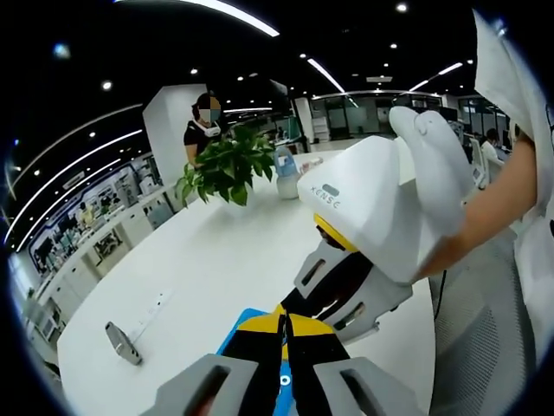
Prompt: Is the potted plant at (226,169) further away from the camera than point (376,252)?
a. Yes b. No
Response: a. Yes

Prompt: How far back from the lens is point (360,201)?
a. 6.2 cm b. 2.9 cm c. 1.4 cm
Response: a. 6.2 cm

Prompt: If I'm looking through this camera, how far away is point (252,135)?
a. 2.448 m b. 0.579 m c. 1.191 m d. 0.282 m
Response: b. 0.579 m

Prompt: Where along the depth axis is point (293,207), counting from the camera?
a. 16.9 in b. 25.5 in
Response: b. 25.5 in

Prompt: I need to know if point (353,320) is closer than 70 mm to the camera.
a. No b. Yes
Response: a. No

